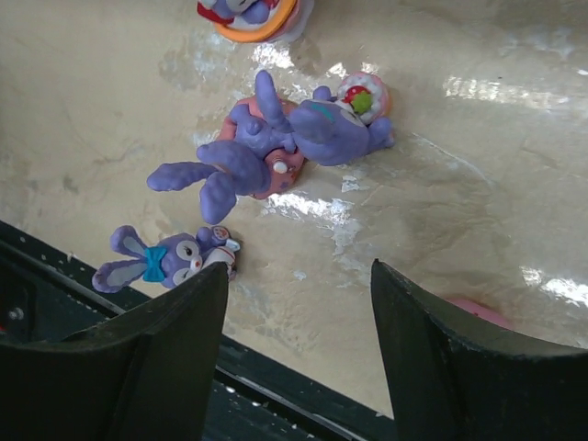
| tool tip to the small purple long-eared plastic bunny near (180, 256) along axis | 46 millimeters. |
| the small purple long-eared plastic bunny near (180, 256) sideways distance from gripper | Left by 73 millimeters. |
